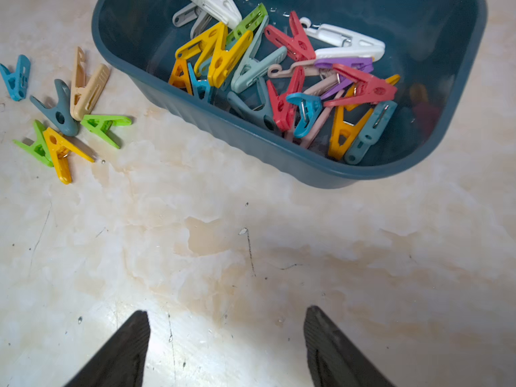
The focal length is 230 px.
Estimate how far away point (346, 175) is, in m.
0.121
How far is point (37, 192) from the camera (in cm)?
21.3
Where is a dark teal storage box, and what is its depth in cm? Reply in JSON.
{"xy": [430, 32], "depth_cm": 16.6}
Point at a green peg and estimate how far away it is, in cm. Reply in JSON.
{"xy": [39, 151], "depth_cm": 22.0}
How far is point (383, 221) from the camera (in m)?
0.176
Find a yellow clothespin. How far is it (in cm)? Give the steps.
Pixel: (59, 147)
Edges: (54, 166), (71, 143)
Size in pixels = √((71 − 54)² + (166 − 143)²) = 29 px
Real size ≈ 2.5 cm
Distance from the camera = focal length × real size / size in pixels = 230 × 2.5 / 29 = 19.8 cm
